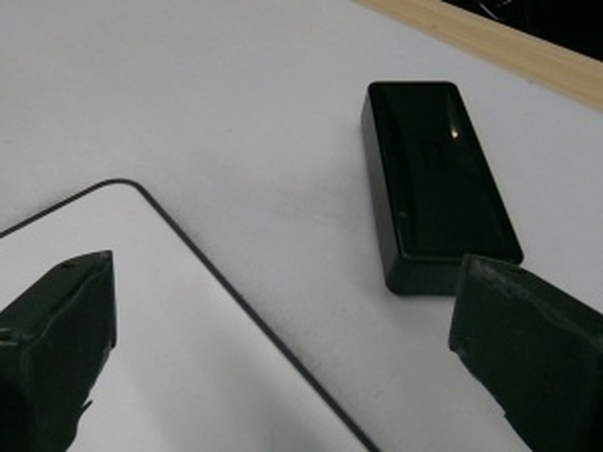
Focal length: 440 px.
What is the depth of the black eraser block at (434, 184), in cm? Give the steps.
Physical size ~ 5.1 cm
Edges: (374, 196), (490, 173)
Size in the image = sqrt((490 - 374)**2 + (196 - 173)**2) = 118 px
Depth = focal length * physical size / size in the image = 440 * 5.1 / 118 = 19.0 cm
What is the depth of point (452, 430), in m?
0.158
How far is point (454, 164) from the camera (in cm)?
20.1
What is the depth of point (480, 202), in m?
0.187
